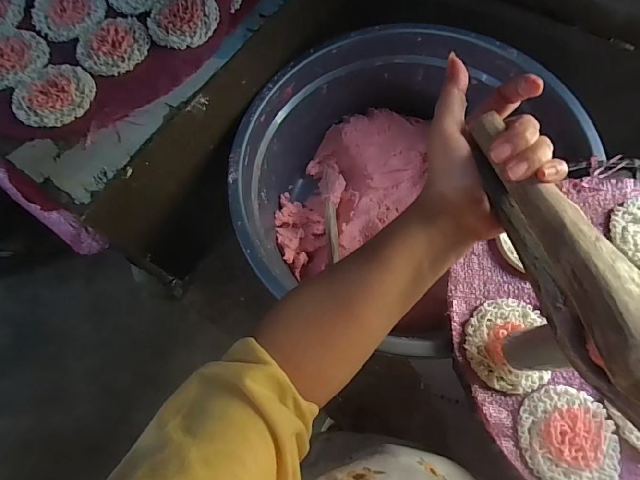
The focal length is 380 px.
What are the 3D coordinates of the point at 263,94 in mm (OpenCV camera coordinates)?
(-69, -180, 472)

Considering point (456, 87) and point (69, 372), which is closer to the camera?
point (456, 87)

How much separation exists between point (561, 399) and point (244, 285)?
42.0 cm

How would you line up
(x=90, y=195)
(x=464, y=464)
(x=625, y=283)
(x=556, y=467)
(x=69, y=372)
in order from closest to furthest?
(x=625, y=283), (x=556, y=467), (x=90, y=195), (x=464, y=464), (x=69, y=372)

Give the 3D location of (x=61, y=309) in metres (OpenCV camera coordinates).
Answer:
(-0.844, 0.227, 1.256)

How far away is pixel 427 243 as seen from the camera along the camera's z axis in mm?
269

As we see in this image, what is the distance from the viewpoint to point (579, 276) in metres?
0.226

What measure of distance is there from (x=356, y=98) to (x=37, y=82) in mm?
394

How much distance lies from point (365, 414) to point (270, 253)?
0.243 m

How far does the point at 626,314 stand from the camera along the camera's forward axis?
0.696ft

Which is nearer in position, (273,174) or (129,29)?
(129,29)

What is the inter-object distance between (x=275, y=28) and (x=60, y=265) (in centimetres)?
115.9

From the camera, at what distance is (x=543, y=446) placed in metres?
0.310

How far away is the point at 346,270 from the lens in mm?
280

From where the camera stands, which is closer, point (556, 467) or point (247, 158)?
point (556, 467)

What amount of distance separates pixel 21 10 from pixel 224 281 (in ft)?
1.336

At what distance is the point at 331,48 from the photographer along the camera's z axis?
0.493 meters

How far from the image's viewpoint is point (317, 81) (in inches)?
20.43

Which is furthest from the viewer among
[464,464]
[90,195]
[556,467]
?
[464,464]

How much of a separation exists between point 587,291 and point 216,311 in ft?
1.598

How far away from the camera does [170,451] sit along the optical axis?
0.684 ft

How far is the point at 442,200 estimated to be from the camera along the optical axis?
0.870ft

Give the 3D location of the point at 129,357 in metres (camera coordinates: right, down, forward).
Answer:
(-0.727, 0.450, 1.465)
